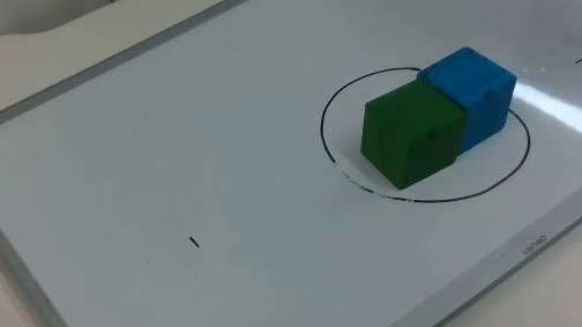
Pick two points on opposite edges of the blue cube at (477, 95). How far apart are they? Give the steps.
Actual span ≈ 6.8 cm
Opposite edges: (453, 53), (497, 131)
Span in pixels = sqrt((497 - 453)^2 + (131 - 53)^2) = 90 px
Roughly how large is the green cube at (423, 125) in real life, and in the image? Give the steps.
Actual span ≈ 7.3 cm
Opposite edges: (365, 155), (459, 108)
Span in pixels = sqrt((459 - 365)^2 + (155 - 108)^2) = 105 px
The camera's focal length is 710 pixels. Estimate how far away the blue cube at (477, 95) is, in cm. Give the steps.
Depth = focal length * actual span / span in pixels = 710 * 6.8 / 90 = 53.6 cm
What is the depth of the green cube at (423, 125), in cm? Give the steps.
Depth = focal length * actual span / span in pixels = 710 * 7.3 / 105 = 49.4 cm
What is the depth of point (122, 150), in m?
0.58
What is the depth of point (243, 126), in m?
0.58
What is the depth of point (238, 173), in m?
0.55
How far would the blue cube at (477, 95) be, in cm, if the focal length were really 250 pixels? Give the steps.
Depth = focal length * actual span / span in pixels = 250 * 6.8 / 90 = 18.9 cm
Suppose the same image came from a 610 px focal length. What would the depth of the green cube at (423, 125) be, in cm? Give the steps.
Depth = focal length * actual span / span in pixels = 610 * 7.3 / 105 = 42.4 cm
